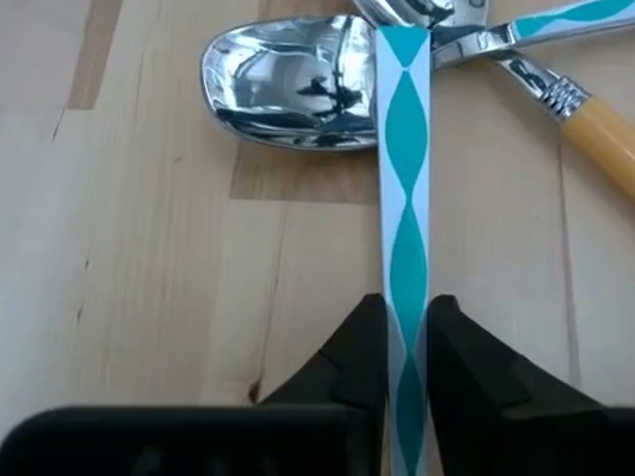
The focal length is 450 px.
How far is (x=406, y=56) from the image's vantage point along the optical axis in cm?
10.6

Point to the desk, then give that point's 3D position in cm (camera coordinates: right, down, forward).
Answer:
(105,307), at (-5.2, 1.7, 11.6)

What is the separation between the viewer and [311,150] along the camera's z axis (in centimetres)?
11.3

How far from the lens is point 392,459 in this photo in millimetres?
93

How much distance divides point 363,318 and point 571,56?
100 millimetres

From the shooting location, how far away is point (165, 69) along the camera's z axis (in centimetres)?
13.5

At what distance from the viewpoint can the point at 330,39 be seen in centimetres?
11.1

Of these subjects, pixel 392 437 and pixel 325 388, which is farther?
pixel 392 437

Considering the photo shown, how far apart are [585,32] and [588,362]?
0.09 meters

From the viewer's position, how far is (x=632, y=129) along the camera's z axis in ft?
0.35

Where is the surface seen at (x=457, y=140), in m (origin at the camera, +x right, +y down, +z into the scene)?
(0.038, -0.026, 0.119)

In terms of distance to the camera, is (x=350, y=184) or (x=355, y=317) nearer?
(x=355, y=317)

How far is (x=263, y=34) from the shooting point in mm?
113

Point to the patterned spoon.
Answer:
(401,168)

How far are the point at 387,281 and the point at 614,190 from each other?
2.63 inches

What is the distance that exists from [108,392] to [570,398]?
0.10 meters

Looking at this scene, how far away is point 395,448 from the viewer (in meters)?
0.09

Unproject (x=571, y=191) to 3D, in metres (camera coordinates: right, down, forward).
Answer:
(0.066, -0.012, 0.112)

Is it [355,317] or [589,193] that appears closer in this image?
[355,317]
